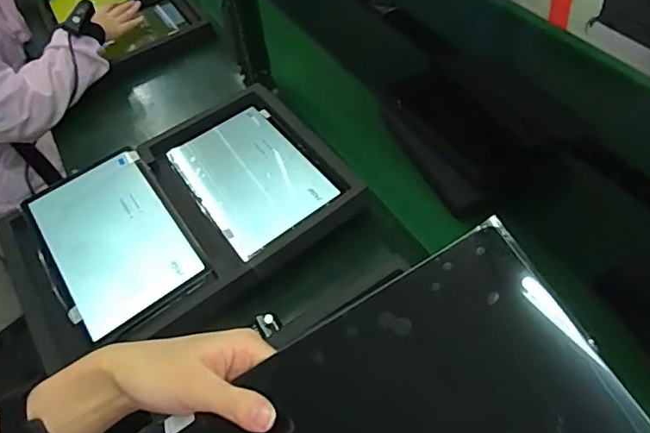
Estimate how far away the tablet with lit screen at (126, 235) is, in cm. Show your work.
Opposite edges: (65, 180), (149, 314)
Actual size ≈ 21.0 cm
Apparent size = √((149 − 65)² + (314 − 180)²) = 158 px
Focal length ≈ 520 px
Depth = focal length × actual size / apparent size = 520 × 21.0 / 158 = 69.1 cm
